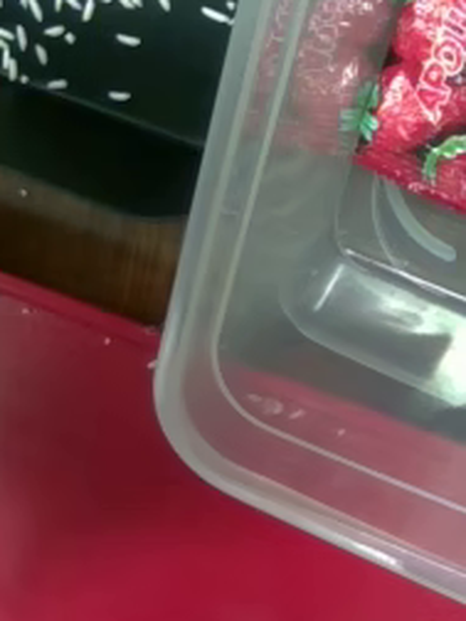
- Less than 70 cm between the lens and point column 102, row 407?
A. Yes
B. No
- A. Yes
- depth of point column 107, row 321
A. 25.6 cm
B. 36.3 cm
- A. 25.6 cm
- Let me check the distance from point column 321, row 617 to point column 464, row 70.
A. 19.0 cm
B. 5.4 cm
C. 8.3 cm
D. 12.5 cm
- A. 19.0 cm
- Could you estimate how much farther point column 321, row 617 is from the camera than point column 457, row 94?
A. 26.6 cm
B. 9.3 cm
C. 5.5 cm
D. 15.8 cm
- B. 9.3 cm
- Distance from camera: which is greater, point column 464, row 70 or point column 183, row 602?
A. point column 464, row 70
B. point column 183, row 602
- B. point column 183, row 602
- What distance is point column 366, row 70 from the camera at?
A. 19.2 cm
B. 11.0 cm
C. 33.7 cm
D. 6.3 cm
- A. 19.2 cm
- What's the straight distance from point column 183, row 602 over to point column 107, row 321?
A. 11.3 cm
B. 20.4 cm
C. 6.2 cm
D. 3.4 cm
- A. 11.3 cm
